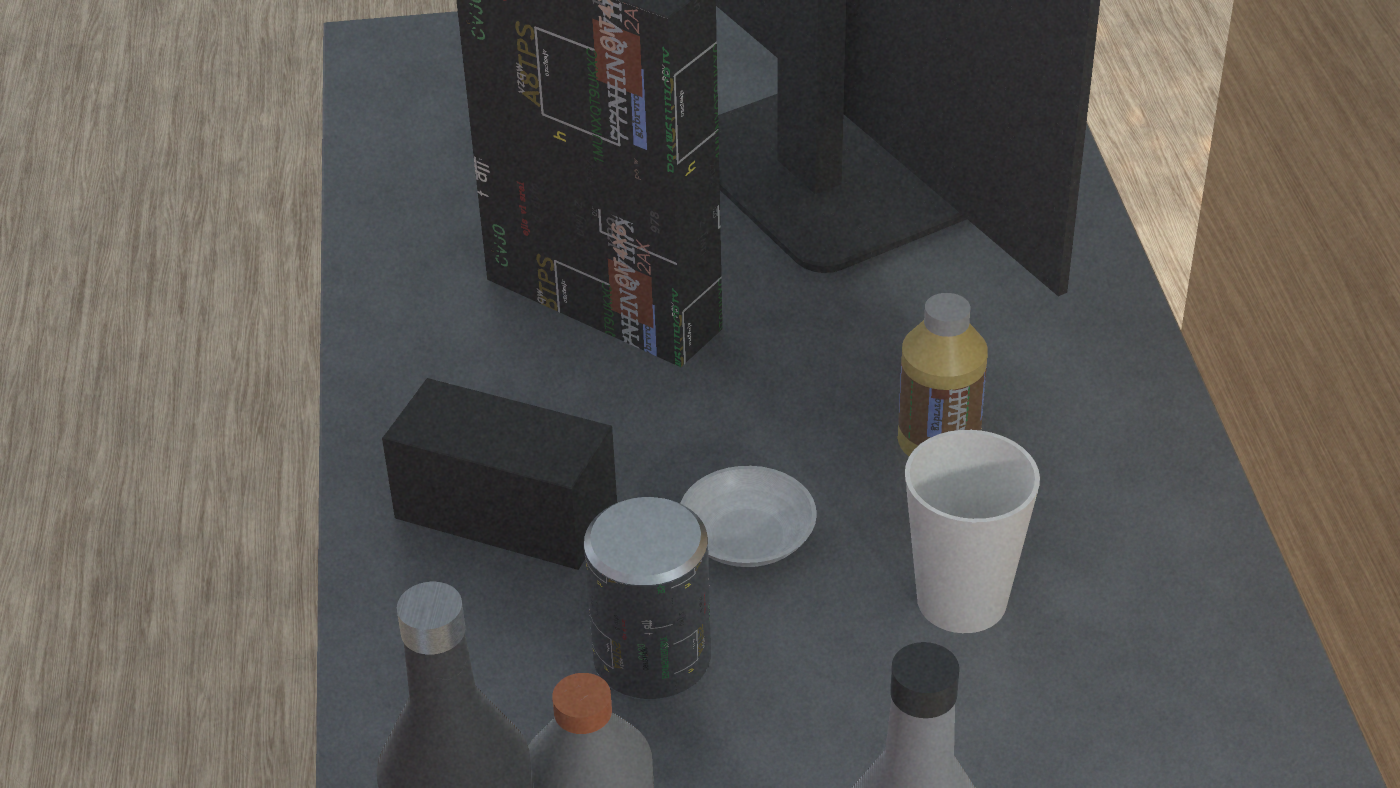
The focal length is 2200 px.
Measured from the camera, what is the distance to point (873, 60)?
1.628 meters

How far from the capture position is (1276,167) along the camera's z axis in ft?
6.572

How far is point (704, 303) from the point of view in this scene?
158.4cm

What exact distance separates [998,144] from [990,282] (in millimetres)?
163

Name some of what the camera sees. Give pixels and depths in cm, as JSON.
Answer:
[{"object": "bowl", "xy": [752, 514], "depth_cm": 147.2}, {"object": "box", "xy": [499, 471], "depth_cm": 140.8}]

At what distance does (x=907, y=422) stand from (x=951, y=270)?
211 millimetres

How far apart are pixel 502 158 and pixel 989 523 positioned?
0.480 m

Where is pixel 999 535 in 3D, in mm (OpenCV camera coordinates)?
(180, 85, 1324)

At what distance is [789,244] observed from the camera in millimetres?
1682

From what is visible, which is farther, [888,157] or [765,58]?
[765,58]

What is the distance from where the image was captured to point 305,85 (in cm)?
329.5

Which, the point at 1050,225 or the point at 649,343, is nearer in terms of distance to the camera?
the point at 1050,225

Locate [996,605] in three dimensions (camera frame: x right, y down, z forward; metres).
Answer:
(0.186, 0.133, 1.381)

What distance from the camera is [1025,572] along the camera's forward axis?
143.1 centimetres

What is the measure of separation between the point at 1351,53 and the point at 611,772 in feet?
3.287

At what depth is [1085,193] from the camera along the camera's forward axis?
5.707 ft

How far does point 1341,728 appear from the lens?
1328 millimetres

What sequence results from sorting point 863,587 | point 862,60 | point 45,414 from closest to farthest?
point 863,587
point 862,60
point 45,414
